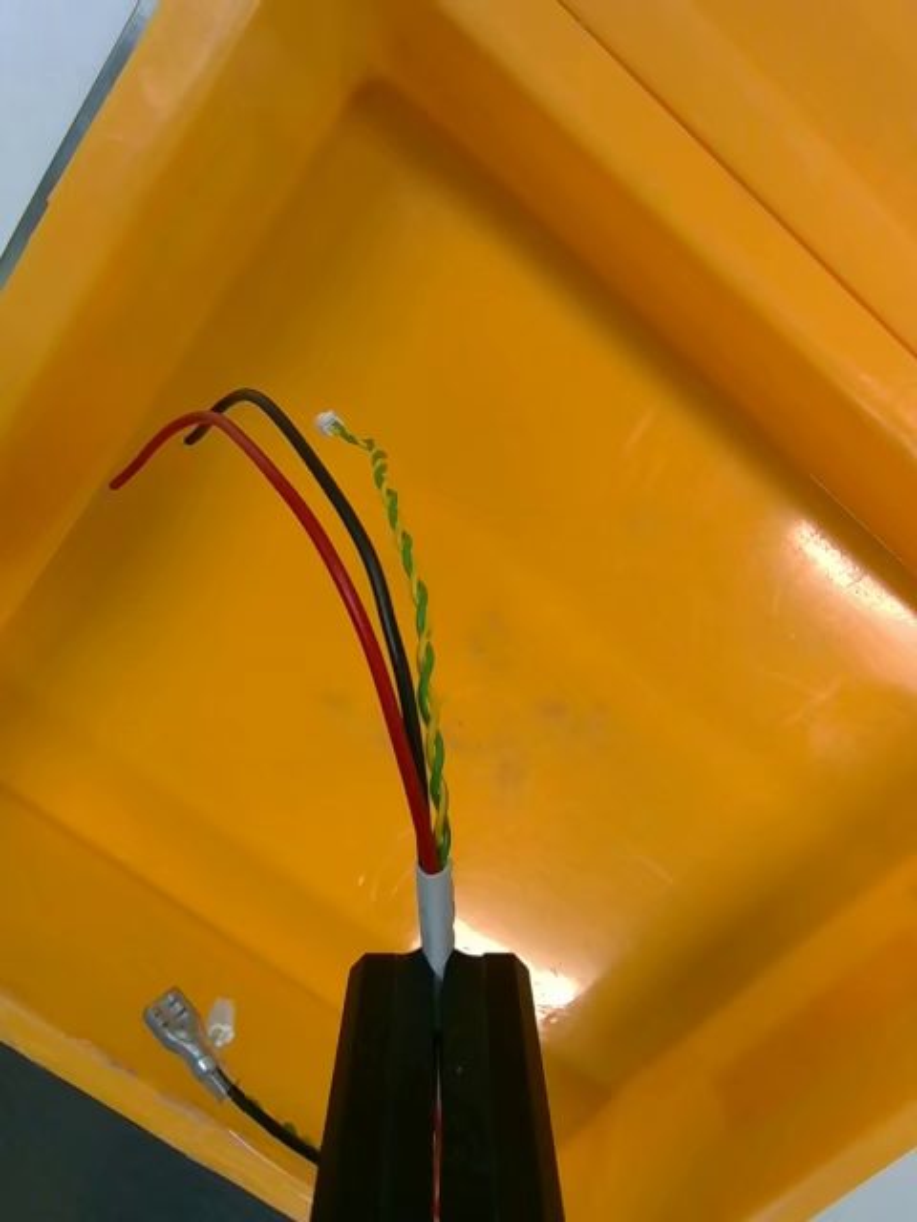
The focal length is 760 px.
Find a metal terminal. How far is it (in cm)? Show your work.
Location: (199, 1058)
Opposite edges: (157, 998), (227, 1092)
Size in pixels = √((227 - 157)² + (1092 - 998)²) = 117 px
Actual size ≈ 3.8 cm
Depth = focal length · actual size / size in pixels = 760 · 3.8 / 117 = 24.7 cm
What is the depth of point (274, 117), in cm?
17.9
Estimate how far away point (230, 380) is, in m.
0.230
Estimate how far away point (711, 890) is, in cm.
27.8
